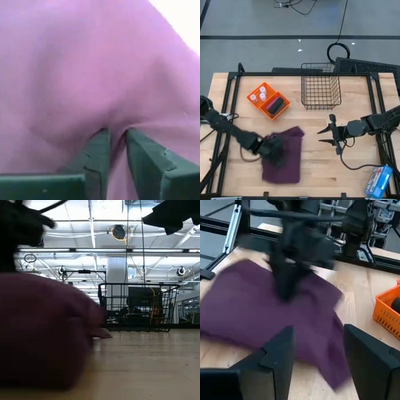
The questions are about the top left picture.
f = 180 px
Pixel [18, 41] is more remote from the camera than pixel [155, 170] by 57 mm.
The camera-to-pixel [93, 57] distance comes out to 126 mm.
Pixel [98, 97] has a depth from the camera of 119 mm.
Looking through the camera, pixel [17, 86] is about 114 mm away.
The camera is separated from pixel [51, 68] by 118 mm.
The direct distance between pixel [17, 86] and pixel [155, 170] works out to 94 mm.
